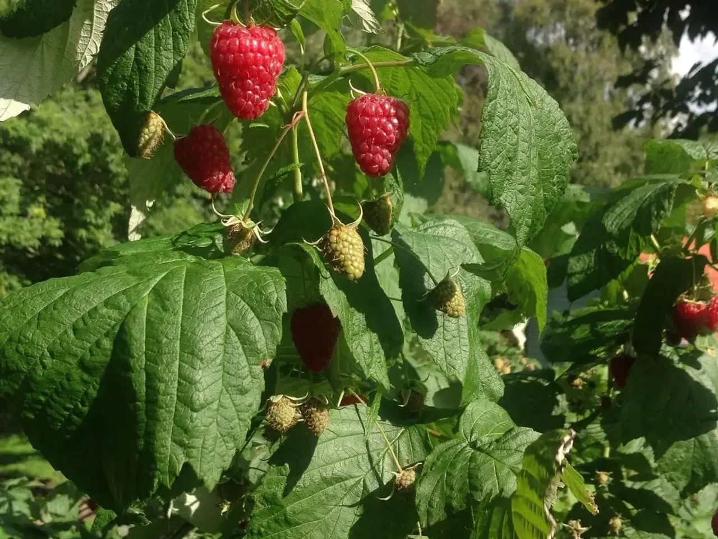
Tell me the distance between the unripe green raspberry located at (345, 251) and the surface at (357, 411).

I get 6.9 cm.

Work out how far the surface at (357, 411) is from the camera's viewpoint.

Approximately 31.4 cm.

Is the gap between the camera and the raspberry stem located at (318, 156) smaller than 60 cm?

Yes

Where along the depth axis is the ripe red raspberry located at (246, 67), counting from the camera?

Maybe 26.1 cm.

